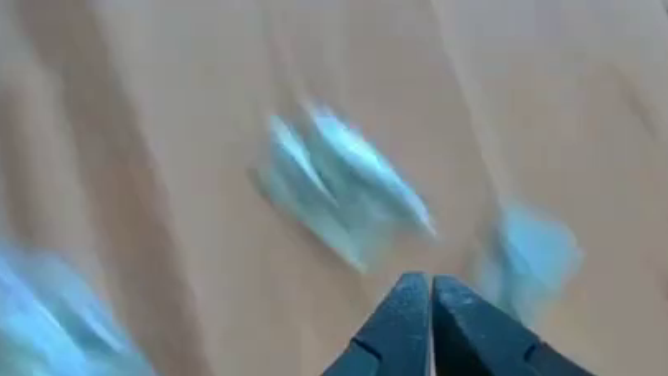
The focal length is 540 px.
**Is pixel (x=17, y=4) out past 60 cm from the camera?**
No

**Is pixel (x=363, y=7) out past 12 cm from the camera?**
Yes

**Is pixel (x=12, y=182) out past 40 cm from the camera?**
No

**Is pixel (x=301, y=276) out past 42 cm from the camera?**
No

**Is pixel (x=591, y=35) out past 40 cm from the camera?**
No

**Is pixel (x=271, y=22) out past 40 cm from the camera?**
No

